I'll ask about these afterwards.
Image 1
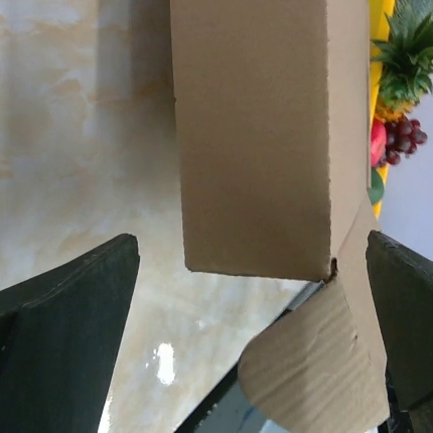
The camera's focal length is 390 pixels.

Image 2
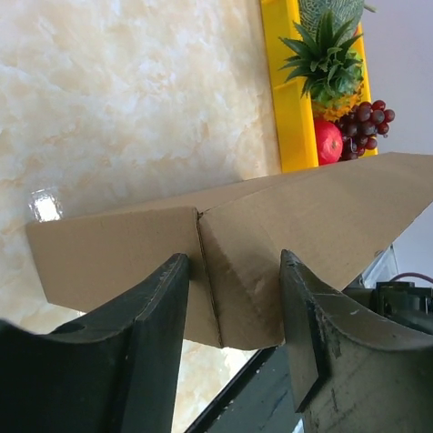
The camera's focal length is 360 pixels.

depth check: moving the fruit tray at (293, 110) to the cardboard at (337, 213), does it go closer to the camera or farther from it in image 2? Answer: Closer
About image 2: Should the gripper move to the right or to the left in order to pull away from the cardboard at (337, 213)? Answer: Left
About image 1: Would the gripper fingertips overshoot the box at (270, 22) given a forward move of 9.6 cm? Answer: Yep
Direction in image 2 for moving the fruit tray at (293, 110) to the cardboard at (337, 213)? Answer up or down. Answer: Down
